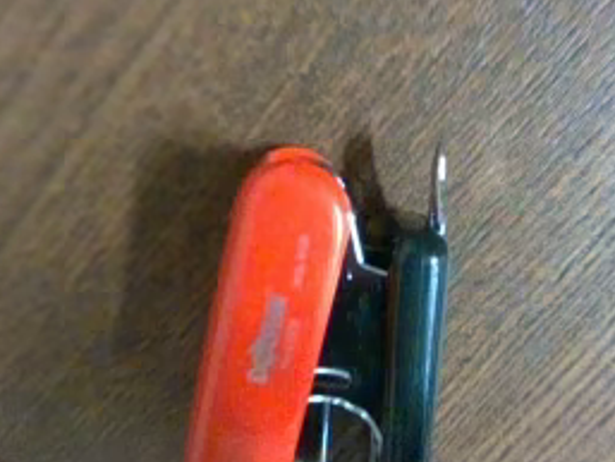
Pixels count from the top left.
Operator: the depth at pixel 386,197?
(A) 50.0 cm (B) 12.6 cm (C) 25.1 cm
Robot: B
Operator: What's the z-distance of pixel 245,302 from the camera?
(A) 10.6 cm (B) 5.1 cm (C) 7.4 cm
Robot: A
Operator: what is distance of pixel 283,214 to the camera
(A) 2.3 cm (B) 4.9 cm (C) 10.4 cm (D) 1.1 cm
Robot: C
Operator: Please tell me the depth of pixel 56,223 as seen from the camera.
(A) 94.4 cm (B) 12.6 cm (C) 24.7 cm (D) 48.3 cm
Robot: B
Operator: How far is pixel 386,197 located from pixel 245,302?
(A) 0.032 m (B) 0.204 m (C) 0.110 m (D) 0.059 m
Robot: A
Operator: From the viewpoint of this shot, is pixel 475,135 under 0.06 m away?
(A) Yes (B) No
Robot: B
